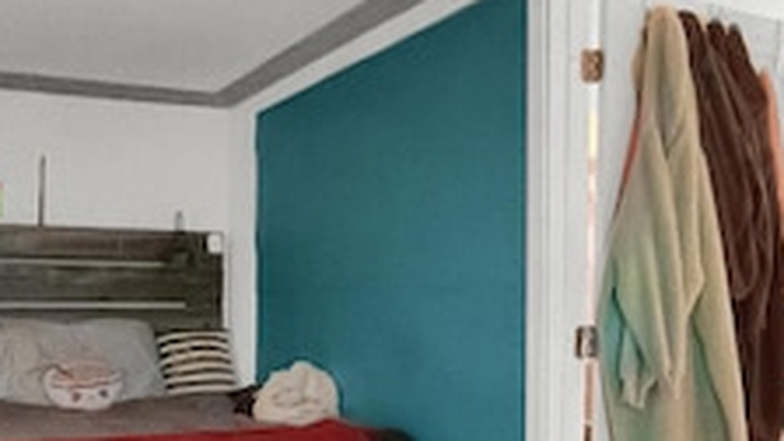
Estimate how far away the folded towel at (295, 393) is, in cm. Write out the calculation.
Endpoints: (254, 395), (340, 395)
Physical size ≈ 31.4 cm
Size in the image = 340 - 254 = 86 px
Focal length ≈ 950 px
Depth = focal length * physical size / size in the image = 950 * 31.4 / 86 = 346.9 cm
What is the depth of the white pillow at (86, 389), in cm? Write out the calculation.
Endpoints: (41, 385), (122, 385)
Physical size ≈ 32.7 cm
Size in the image = 122 - 41 = 81 px
Depth = focal length * physical size / size in the image = 950 * 32.7 / 81 = 383.5 cm
